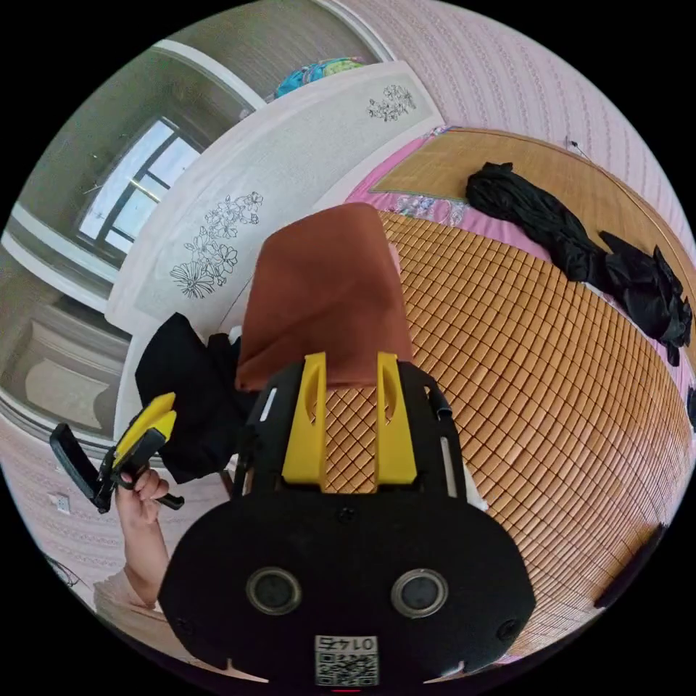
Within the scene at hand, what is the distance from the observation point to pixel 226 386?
1.111 feet
